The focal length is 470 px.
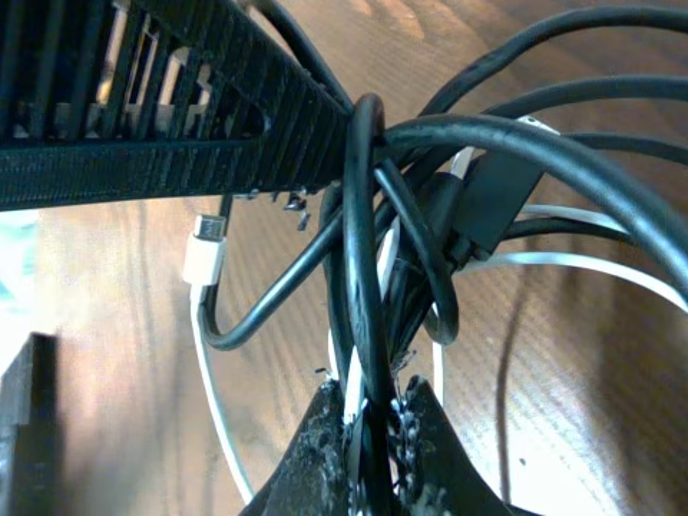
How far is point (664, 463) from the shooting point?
0.116 metres

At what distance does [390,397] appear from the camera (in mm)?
81

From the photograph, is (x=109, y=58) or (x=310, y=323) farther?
(x=310, y=323)

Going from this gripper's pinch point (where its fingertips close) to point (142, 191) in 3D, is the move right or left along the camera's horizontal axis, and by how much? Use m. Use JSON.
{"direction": "left", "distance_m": 0.035}

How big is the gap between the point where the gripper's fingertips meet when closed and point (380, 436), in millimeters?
22

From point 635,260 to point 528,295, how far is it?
1.35 inches

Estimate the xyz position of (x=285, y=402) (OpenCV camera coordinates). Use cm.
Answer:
(-2.6, 6.6, 21.5)

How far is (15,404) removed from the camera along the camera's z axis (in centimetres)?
38.7

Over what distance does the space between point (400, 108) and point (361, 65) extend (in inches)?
2.20

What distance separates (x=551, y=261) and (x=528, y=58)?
0.312 ft

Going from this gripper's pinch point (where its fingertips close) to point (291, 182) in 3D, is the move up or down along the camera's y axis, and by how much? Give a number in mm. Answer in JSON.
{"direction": "up", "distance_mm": 48}

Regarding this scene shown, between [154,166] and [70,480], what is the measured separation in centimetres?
34.2

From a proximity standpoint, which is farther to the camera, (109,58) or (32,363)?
(32,363)

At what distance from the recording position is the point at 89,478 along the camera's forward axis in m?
0.309

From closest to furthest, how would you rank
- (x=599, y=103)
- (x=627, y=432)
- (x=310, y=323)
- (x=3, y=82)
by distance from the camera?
(x=3, y=82), (x=627, y=432), (x=599, y=103), (x=310, y=323)

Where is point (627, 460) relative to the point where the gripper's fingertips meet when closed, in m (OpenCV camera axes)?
(0.073, 0.020, 0.026)

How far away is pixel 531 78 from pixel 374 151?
138mm

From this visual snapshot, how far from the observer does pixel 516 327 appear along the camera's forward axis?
15.5 centimetres

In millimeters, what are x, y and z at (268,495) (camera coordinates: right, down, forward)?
(-10, 32, 63)

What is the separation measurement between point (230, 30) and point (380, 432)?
6.5 cm

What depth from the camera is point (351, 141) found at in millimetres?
83

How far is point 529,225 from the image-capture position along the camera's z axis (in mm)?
152

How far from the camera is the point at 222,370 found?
10.05 inches

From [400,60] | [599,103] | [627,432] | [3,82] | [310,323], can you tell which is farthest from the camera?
[400,60]

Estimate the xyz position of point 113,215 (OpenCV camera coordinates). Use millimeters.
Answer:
(-225, -42, 463)

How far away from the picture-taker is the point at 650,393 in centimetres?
12.3

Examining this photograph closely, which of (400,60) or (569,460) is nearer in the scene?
(569,460)
